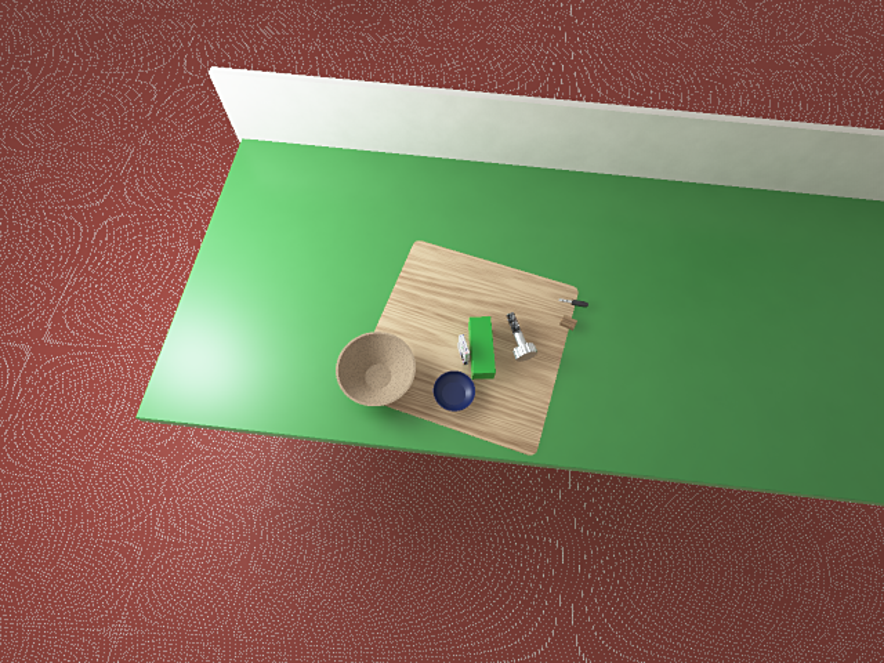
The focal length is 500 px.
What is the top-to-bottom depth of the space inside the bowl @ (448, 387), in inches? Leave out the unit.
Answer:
0.8
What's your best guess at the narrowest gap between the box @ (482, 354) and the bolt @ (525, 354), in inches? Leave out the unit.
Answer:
1.4
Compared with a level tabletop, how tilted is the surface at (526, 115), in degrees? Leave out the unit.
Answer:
90
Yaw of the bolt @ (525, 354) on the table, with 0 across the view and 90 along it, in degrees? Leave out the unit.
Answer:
73
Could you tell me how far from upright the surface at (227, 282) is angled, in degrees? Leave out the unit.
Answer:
90
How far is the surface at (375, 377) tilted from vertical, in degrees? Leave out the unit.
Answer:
89
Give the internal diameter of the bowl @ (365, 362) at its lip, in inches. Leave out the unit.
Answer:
5.9
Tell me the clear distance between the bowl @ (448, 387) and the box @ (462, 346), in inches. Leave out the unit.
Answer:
0.9
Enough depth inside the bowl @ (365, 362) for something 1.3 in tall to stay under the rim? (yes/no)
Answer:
yes
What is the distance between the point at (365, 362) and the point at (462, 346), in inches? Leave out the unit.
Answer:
8.1
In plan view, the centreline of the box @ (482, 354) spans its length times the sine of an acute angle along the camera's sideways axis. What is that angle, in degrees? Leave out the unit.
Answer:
5
